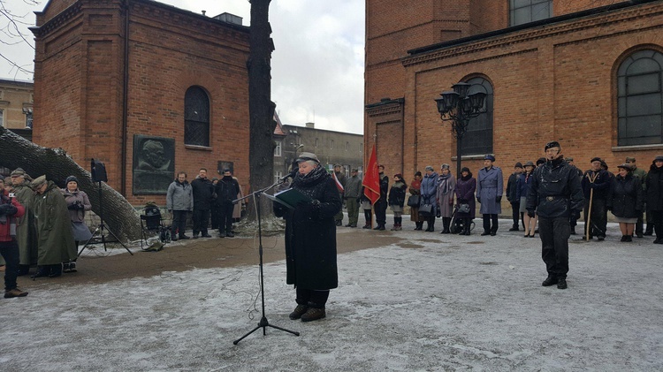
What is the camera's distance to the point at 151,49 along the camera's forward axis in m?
15.2

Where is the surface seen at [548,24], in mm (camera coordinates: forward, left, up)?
(16500, -7661, 5711)

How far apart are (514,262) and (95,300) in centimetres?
630

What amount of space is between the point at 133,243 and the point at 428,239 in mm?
7048

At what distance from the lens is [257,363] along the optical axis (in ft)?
11.5

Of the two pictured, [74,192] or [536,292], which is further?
[74,192]

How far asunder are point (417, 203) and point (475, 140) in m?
6.12

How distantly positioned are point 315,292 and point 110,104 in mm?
12304

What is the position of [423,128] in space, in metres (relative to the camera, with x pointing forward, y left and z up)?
(19.91, -3.93, 2.45)

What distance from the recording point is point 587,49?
15750 mm

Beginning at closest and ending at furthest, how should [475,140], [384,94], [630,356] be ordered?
[630,356], [475,140], [384,94]

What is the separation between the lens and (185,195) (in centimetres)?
1204

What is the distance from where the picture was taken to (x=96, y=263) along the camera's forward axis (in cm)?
856

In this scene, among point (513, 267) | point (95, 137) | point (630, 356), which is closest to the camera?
point (630, 356)

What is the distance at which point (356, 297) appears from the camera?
558 cm

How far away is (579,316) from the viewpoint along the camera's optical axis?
459 centimetres

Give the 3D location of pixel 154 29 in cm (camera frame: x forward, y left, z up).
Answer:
(1531, 581, 513)

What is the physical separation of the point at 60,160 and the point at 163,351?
8056 millimetres

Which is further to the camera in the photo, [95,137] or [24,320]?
[95,137]

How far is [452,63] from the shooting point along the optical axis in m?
19.0

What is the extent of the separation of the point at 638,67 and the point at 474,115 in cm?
602

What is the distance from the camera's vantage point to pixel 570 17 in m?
16.0

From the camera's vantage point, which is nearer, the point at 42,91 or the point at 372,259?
the point at 372,259
